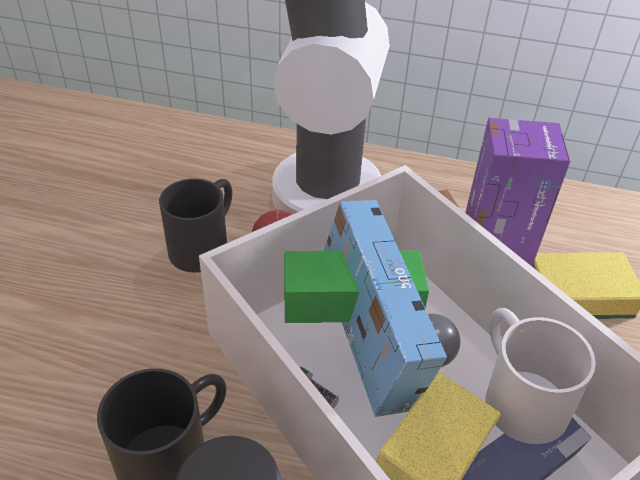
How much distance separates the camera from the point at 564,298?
636 mm

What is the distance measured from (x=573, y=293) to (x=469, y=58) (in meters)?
0.465

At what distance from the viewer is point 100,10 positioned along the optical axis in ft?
3.869

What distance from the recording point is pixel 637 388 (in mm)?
600

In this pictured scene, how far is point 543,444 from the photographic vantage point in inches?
24.10

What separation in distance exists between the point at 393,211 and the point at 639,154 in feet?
1.756

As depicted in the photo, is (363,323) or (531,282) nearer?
(363,323)

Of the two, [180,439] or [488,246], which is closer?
[180,439]

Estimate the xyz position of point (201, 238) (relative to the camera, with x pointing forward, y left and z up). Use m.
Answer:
(0.771, 0.133, 0.002)

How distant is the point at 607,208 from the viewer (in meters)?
0.914

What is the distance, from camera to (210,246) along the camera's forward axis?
78.6 centimetres

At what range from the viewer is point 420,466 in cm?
54.8

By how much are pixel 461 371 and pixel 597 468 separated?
6.07 inches

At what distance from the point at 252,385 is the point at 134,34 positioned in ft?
2.502

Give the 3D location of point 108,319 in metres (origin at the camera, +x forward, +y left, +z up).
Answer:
(0.752, 0.232, -0.087)

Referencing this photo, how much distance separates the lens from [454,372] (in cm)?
71.4

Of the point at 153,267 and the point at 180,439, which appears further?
the point at 153,267
